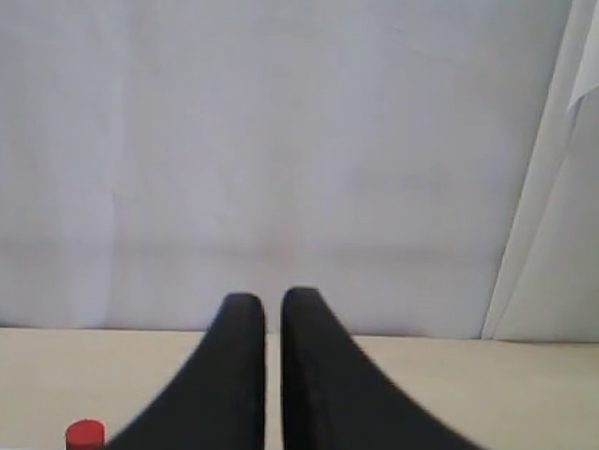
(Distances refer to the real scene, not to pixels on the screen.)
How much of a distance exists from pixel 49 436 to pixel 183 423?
0.697 meters

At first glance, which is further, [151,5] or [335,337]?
[151,5]

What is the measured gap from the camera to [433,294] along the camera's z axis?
0.907 meters

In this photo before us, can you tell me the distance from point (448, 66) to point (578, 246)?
0.278m

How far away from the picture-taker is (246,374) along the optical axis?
0.291 feet

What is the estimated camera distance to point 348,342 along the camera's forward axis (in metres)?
0.099

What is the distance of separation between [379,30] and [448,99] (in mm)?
112

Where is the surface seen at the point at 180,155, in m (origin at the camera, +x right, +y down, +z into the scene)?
(-0.138, -0.080, 0.808)

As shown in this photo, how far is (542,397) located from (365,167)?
1.052ft

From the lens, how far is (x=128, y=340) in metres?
0.876

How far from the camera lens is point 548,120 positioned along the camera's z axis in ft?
2.665

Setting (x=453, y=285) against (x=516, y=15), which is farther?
(x=453, y=285)

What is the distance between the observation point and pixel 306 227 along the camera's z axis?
0.857 metres

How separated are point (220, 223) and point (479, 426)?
35.7cm

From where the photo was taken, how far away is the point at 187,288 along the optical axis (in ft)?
2.894

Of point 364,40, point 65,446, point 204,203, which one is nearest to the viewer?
point 65,446

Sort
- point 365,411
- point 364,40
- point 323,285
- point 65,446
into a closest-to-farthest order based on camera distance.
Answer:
point 365,411 → point 65,446 → point 364,40 → point 323,285

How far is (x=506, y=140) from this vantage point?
0.826 m

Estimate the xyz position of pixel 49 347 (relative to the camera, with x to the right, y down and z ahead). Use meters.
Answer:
(-0.301, 0.147, 0.847)

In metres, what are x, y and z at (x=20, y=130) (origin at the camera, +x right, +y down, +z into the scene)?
(-0.317, -0.108, 0.783)

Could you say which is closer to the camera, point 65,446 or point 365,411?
point 365,411

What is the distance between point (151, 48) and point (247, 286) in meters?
0.316

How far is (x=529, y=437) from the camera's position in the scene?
30.22 inches
